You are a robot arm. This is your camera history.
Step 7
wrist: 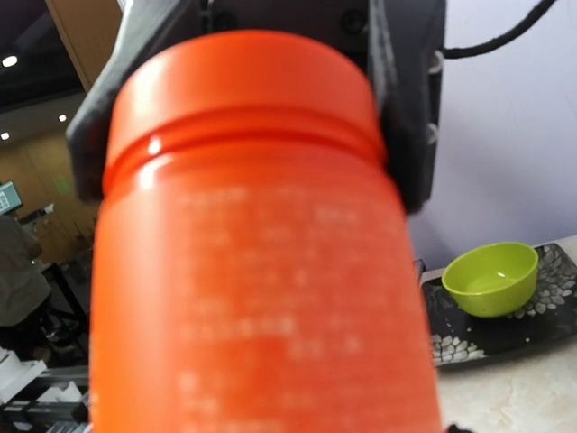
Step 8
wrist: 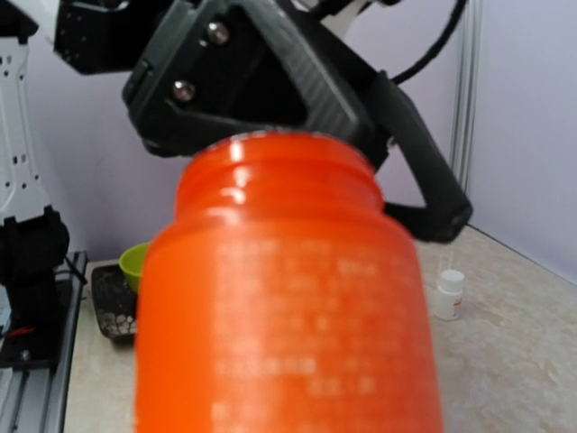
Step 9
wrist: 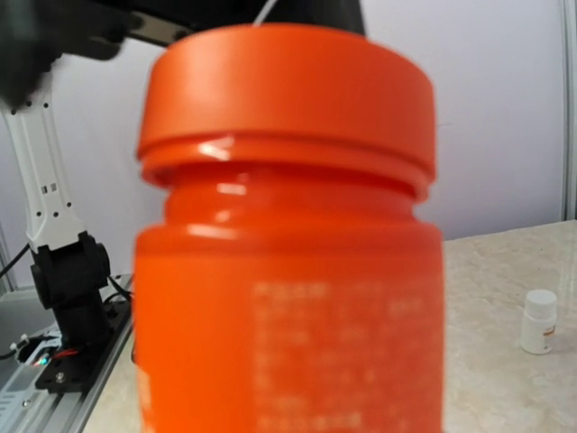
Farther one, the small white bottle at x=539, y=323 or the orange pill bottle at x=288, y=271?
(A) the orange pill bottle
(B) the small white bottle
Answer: B
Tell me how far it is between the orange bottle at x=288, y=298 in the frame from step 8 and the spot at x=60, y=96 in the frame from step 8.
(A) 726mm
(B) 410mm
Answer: A
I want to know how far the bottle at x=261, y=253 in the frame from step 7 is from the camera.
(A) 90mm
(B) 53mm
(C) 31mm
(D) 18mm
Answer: B
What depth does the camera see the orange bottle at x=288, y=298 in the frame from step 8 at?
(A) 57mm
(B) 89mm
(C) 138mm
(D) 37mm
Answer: A
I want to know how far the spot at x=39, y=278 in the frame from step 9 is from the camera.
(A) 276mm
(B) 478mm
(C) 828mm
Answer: B
